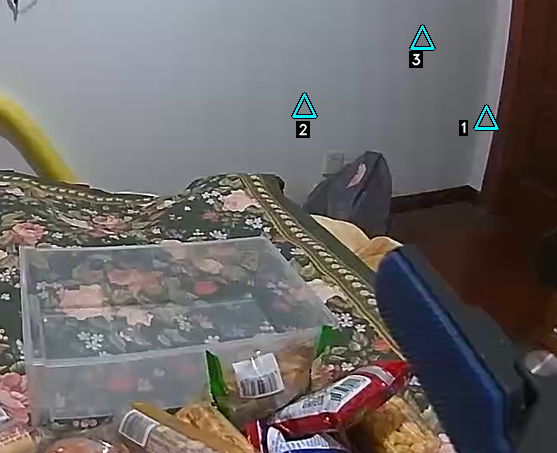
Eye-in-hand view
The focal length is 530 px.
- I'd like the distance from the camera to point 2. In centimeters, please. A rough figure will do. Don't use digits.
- One hundred eighty-eight centimetres
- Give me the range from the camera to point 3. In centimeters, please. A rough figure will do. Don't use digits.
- Two hundred centimetres
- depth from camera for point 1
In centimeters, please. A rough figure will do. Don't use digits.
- Two hundred thirty-four centimetres
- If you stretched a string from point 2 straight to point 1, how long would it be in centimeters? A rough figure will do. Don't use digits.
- One hundred two centimetres
